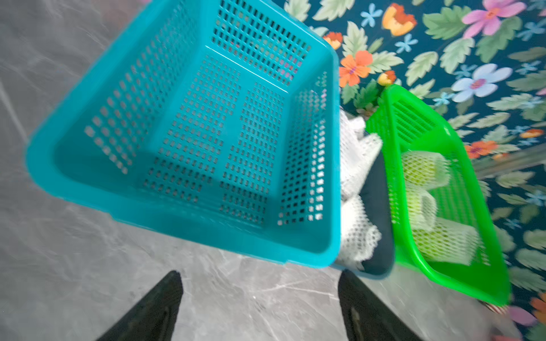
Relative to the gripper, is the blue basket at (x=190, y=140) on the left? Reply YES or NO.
YES
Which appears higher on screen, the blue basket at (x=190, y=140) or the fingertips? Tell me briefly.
The blue basket at (x=190, y=140) is higher in the image.
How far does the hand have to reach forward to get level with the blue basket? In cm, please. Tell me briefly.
Estimated 20cm.
